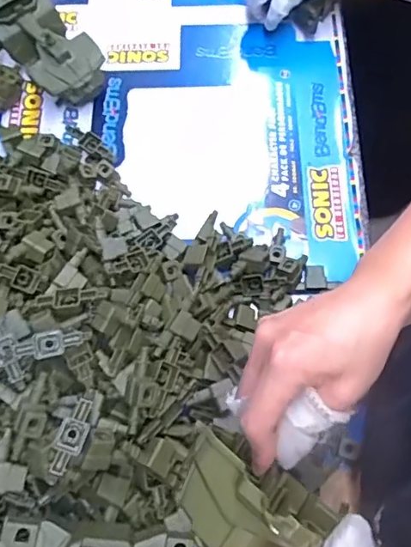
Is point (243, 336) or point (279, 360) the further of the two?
point (243, 336)

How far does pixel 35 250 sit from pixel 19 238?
2.0 cm

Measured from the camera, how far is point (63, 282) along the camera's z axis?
49.0cm

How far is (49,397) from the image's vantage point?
440 millimetres

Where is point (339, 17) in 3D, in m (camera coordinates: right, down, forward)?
(0.167, -0.321, 0.623)

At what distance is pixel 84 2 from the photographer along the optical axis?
65.7 cm

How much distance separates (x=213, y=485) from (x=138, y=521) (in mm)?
207

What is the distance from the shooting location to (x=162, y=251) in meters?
0.546

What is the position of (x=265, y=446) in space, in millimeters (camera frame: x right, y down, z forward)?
(32, 90, 286)

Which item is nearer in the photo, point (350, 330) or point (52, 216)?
point (350, 330)

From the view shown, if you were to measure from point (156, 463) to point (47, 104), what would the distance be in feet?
1.368

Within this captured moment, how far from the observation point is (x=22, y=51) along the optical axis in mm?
600

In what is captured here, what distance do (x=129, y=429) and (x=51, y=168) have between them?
1.009 ft

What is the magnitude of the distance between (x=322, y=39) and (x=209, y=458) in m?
0.538

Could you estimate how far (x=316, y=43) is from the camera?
0.621 meters

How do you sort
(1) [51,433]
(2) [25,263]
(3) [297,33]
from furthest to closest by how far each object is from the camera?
(3) [297,33], (2) [25,263], (1) [51,433]

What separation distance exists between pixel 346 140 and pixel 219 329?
0.881ft

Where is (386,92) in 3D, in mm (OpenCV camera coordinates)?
(494, -495, 1368)

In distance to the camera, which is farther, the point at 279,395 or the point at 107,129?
the point at 107,129

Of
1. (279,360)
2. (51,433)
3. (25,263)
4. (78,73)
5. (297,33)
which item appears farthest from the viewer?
(297,33)

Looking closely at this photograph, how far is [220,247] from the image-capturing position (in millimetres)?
544

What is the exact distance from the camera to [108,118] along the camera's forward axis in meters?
0.613

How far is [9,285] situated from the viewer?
0.482 meters
